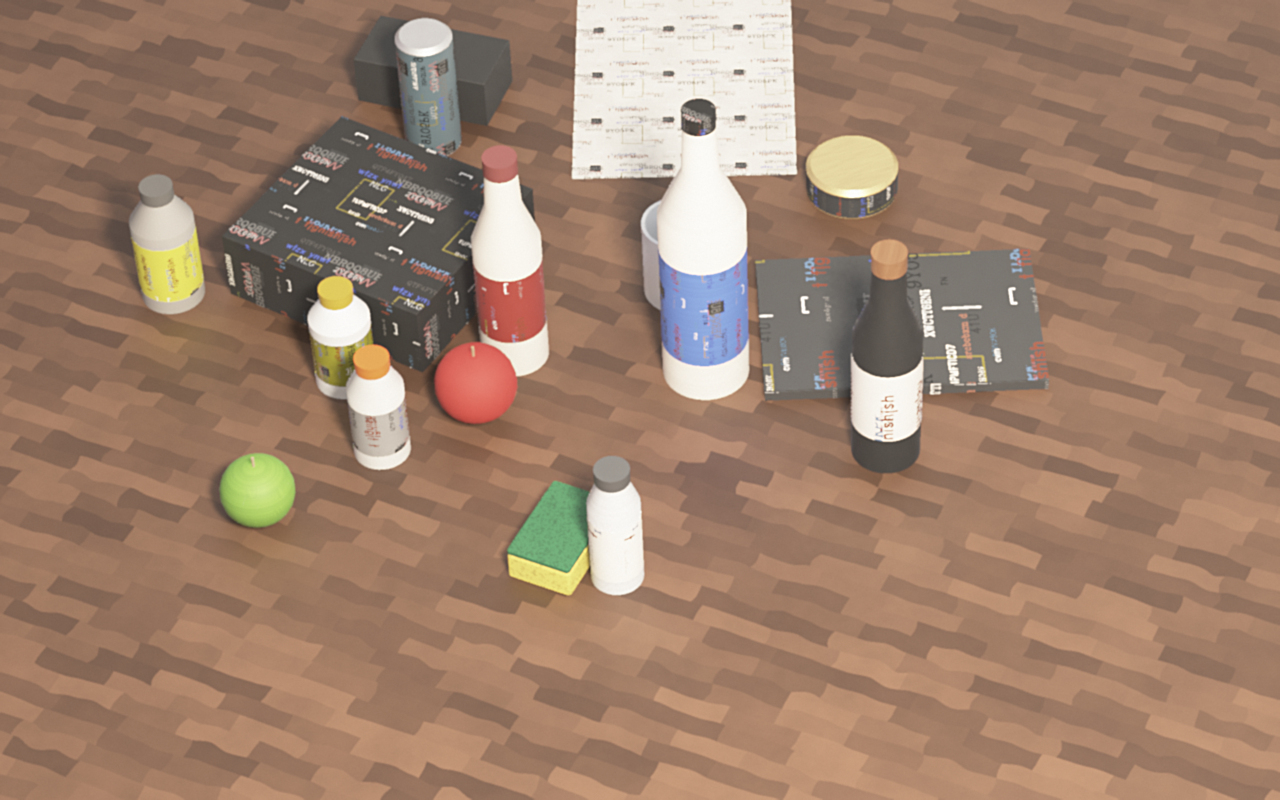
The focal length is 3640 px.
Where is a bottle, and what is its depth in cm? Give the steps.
Position in the image: (377, 410)
Endpoints: (349, 410), (405, 403)
Apparent span = sqrt((405 - 349)^2 + (410 - 403)^2) = 56 px
Actual span: about 4.8 cm
Depth = focal length * actual span / apparent span = 3640 * 4.8 / 56 = 312.0 cm
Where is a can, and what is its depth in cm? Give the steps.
Position in the image: (428, 85)
Endpoints: (421, 19), (433, 150)
Apparent span = sqrt((433 - 421)^2 + (150 - 19)^2) = 132 px
Actual span: about 12.9 cm
Depth = focal length * actual span / apparent span = 3640 * 12.9 / 132 = 355.7 cm
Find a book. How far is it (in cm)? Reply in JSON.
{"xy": [948, 300], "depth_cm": 326.7}
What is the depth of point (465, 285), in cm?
325.2
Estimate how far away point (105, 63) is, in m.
3.563
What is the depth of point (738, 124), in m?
3.465
